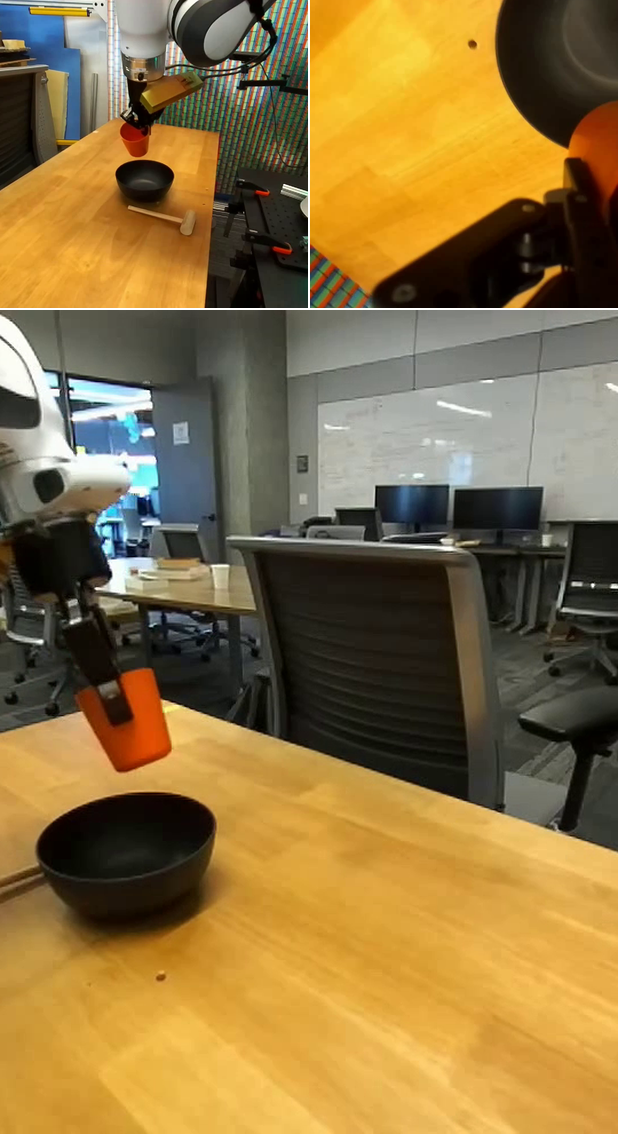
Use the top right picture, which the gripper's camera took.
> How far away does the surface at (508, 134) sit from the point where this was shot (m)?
0.407 m.
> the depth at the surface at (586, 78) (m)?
0.325 m.
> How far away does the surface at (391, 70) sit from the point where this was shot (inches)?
16.4 in.
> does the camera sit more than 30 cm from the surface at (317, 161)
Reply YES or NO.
YES.
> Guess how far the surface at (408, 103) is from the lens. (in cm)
43.7 cm.
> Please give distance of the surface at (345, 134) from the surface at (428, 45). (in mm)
195 mm.
